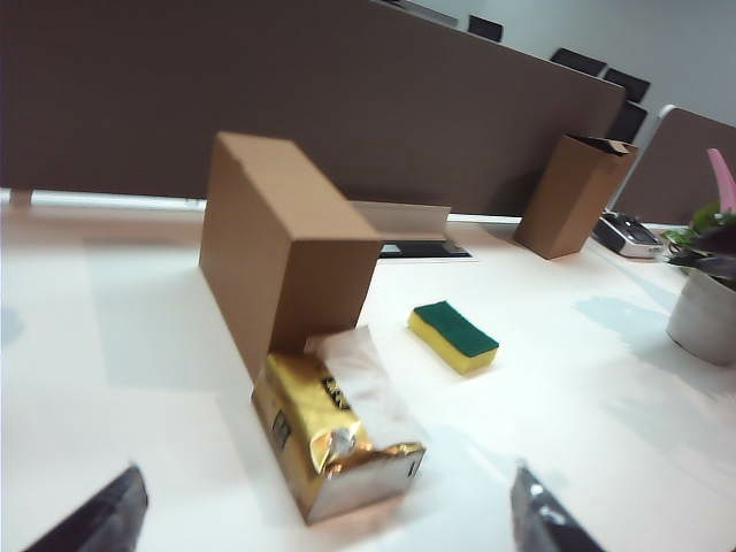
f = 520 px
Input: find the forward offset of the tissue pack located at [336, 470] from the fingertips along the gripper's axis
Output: 20.6 cm along the approach axis.
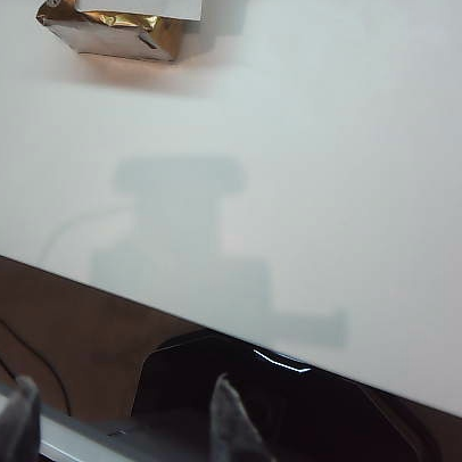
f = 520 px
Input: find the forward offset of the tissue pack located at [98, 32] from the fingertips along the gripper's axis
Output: 31.0 cm along the approach axis.
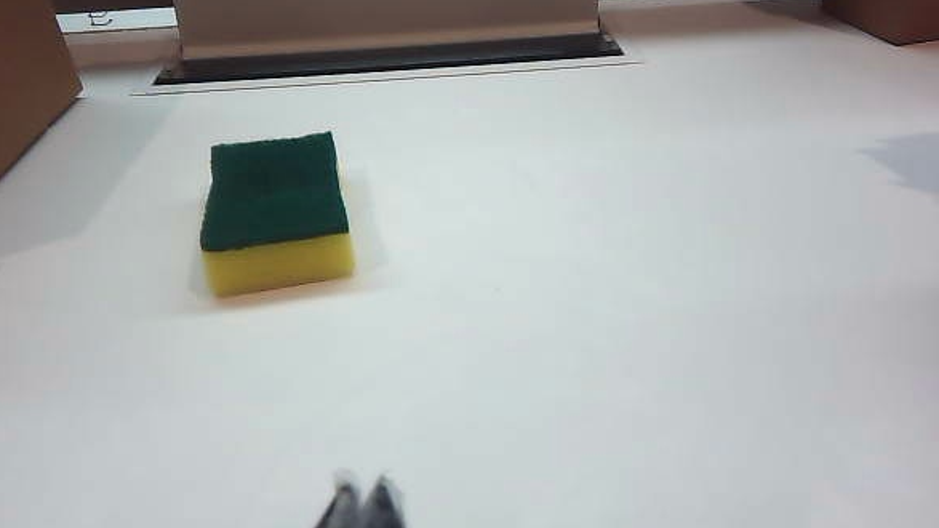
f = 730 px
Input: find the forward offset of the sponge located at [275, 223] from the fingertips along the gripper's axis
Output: 23.2 cm along the approach axis.
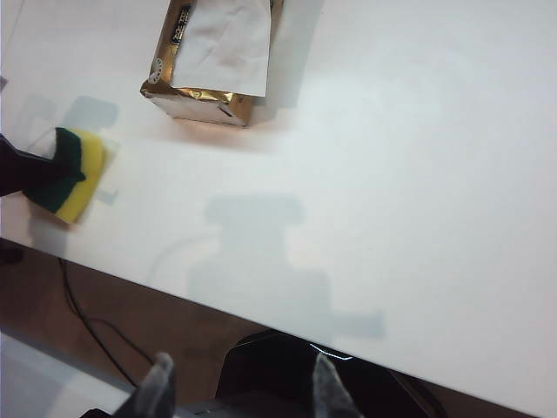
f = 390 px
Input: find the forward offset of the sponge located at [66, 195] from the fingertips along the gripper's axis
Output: 33.0 cm along the approach axis.
